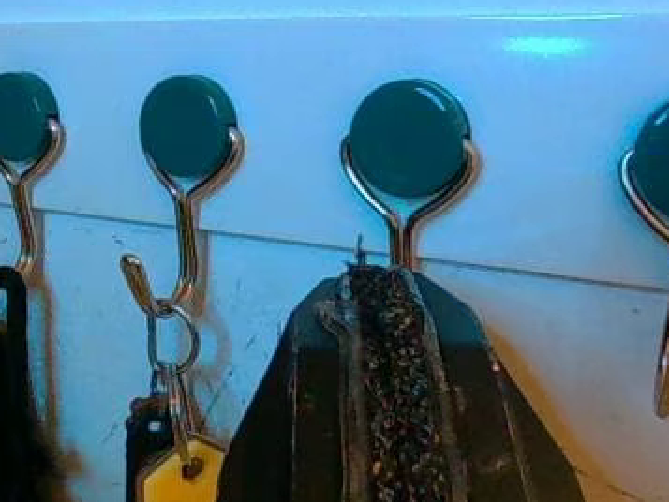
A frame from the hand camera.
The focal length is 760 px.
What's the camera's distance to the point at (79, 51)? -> 14.8 centimeters.
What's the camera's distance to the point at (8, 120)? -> 15.2 centimeters.
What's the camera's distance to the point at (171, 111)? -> 13.7 centimeters.
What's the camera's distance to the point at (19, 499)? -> 16.3 centimeters.
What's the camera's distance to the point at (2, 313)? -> 16.0 centimeters.
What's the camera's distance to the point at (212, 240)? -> 14.4 centimeters.
